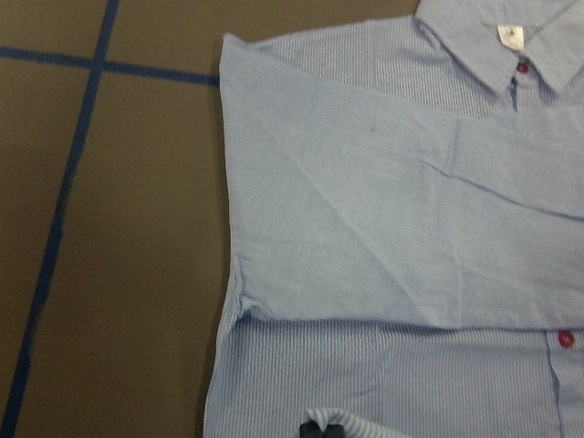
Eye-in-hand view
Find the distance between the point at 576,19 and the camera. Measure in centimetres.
42.3
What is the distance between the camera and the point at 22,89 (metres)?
0.354
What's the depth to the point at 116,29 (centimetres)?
37.5
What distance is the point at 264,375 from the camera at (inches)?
12.0
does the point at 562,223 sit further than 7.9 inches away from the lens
Yes
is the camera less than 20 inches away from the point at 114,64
Yes
